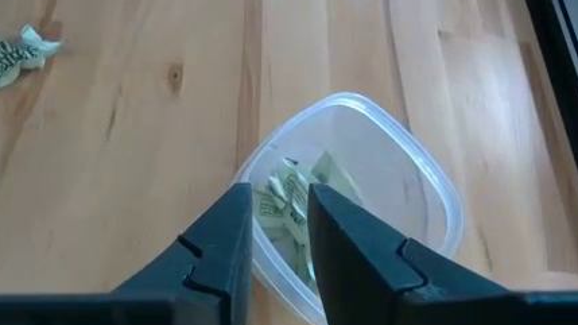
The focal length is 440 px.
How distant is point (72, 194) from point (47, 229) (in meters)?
0.017

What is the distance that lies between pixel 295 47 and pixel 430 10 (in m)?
0.126

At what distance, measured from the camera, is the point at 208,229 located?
0.079 m

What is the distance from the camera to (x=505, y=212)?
27.8 cm

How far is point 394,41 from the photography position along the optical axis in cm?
29.8

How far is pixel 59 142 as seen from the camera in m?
0.190

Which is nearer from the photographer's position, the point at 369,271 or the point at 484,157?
the point at 369,271

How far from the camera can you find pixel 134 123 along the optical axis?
0.678 feet

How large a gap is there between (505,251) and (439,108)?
0.093m

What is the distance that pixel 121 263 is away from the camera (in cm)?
18.3

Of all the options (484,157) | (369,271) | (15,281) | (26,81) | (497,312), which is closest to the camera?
(497,312)

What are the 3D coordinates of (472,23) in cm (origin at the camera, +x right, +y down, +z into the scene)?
(13.8, -10.6, 33.9)

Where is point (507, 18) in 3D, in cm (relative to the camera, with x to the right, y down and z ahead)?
(17.3, -11.6, 35.9)

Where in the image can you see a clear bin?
(427, 184)

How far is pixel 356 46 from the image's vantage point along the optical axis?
28.2cm

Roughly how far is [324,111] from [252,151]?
0.053m

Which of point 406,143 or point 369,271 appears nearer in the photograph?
point 369,271

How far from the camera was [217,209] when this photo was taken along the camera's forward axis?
0.291 ft
